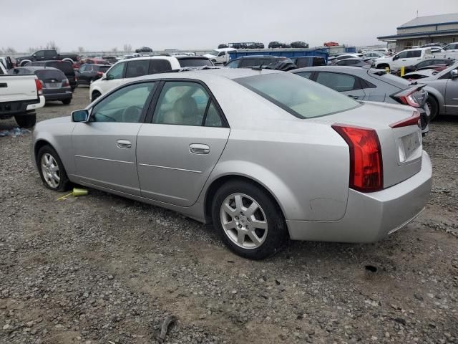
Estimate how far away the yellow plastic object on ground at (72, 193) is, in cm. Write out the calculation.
Edges: (57, 199), (88, 192)
Actual size ≈ 41.2 cm
Size in pixels = √((88 - 57)² + (199 - 192)²) = 32 px
Focal length ≈ 400 px
Distance from the camera = focal length × actual size / size in pixels = 400 × 41.2 / 32 = 515.0 cm
